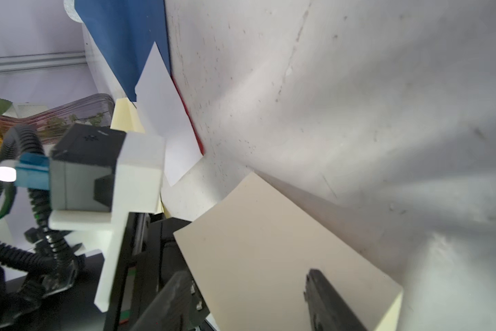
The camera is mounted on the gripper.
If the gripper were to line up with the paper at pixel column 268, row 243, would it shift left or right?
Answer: With respect to the fingers, the paper at pixel column 268, row 243 is located on the right.
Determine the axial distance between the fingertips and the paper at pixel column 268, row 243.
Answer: Moving straight along its axis, the tool tip reaches the level of the paper at pixel column 268, row 243 after 3.0 centimetres.
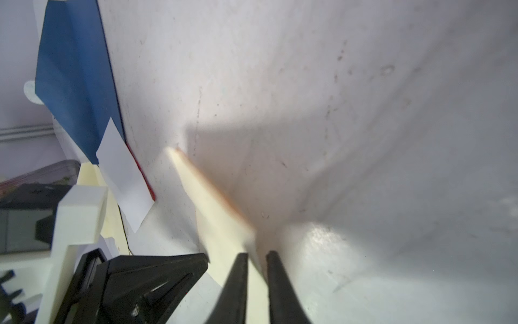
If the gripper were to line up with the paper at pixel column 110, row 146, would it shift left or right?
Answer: With respect to the fingers, the paper at pixel column 110, row 146 is located on the left.
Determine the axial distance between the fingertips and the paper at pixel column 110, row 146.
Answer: Moving straight along its axis, the tool tip reaches the level of the paper at pixel column 110, row 146 after 18.2 centimetres.
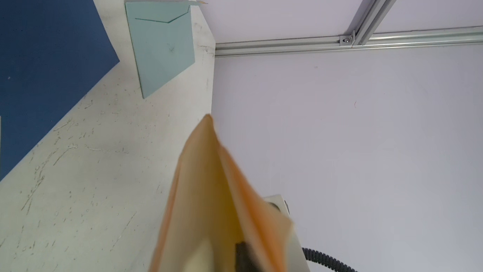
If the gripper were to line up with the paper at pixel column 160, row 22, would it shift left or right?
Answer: With respect to the fingers, the paper at pixel column 160, row 22 is located on the left.
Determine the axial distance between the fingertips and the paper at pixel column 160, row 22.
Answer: Moving straight along its axis, the tool tip reaches the level of the paper at pixel column 160, row 22 after 32.0 centimetres.
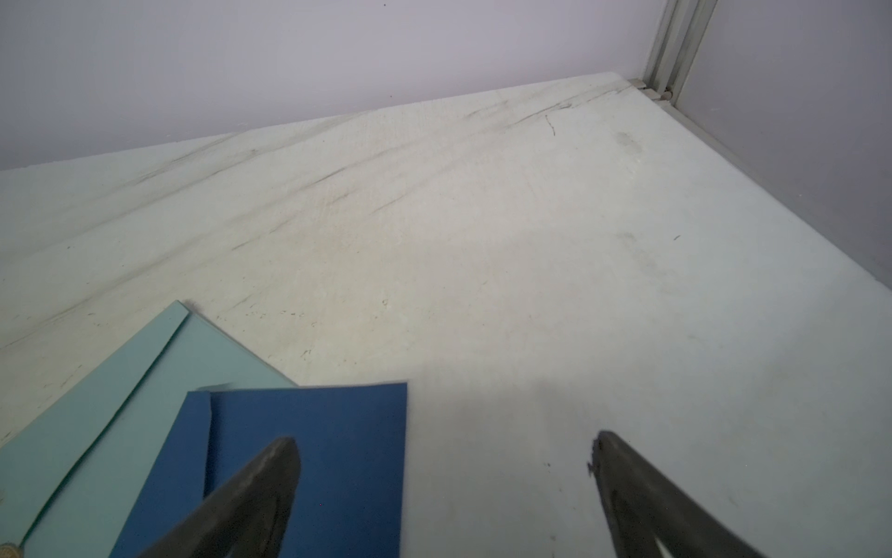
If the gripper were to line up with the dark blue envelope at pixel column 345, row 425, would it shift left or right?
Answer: With respect to the fingers, the dark blue envelope at pixel column 345, row 425 is located on the left.
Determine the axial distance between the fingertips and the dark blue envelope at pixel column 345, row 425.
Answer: Moving straight along its axis, the tool tip reaches the level of the dark blue envelope at pixel column 345, row 425 after 3.6 centimetres.
